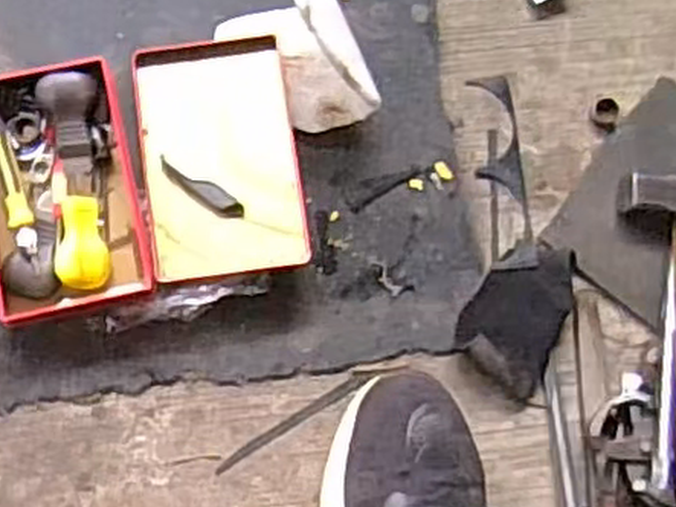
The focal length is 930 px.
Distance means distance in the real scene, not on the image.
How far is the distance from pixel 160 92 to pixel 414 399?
0.248 m

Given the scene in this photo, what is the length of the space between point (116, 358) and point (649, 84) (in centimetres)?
40.1

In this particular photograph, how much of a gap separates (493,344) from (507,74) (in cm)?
18.2

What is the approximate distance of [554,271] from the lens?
0.640 meters

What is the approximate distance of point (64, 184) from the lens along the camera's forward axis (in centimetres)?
56.5

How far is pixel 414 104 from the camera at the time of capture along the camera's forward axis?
0.628 meters

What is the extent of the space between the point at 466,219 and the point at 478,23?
0.135m

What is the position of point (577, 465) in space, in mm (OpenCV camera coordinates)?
(149, 133, 635)

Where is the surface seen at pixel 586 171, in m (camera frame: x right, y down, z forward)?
(0.165, -0.056, 0.659)

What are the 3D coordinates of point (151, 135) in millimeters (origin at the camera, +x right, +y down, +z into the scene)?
(-119, -76, 586)

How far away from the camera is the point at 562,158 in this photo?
0.656 metres

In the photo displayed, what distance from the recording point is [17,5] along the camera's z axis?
1.898ft

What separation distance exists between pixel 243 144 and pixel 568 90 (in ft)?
0.746

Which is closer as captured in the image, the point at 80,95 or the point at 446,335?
the point at 80,95

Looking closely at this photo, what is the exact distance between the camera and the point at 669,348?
2.055 ft

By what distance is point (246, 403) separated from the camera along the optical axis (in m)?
0.604

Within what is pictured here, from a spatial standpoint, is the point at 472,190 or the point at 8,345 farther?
the point at 472,190

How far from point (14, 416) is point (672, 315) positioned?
418 millimetres

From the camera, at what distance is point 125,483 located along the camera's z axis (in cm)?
58.3

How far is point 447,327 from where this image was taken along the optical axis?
630 mm

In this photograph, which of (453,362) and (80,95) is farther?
(453,362)
